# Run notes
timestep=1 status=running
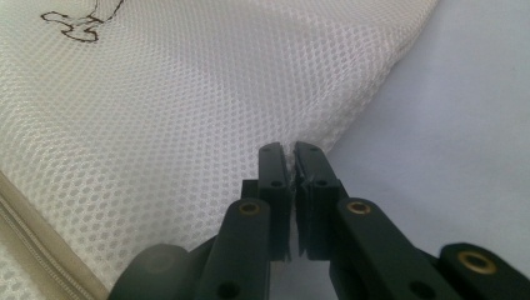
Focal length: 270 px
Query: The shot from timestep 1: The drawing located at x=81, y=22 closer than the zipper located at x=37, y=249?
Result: No.
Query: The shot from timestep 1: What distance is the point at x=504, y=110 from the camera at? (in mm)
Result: Looks like 143 mm.
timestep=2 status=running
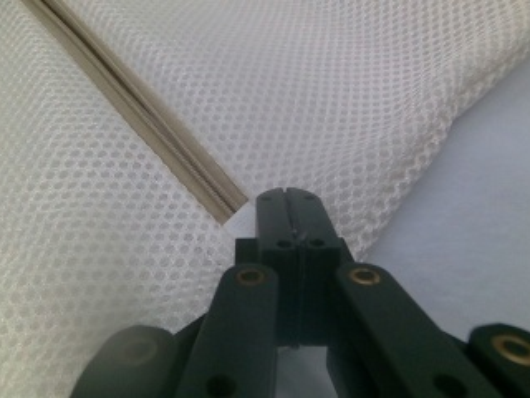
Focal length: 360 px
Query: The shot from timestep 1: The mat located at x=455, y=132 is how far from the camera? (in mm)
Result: The camera is 137 mm from the mat located at x=455, y=132.
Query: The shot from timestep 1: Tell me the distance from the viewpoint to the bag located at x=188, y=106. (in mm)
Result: That's 160 mm.
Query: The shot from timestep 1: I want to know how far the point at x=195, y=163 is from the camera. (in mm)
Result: Close to 124 mm.
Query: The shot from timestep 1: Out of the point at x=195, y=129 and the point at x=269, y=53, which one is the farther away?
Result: My answer is the point at x=269, y=53.
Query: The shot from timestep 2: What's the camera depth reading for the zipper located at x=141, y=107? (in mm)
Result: About 133 mm from the camera.
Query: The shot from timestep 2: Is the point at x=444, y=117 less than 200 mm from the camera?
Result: Yes.
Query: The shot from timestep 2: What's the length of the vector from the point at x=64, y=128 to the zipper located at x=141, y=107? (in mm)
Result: I'd say 29 mm.
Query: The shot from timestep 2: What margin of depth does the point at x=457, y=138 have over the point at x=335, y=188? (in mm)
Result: Depth difference is 43 mm.
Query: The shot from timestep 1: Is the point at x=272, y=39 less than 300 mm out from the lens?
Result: Yes.
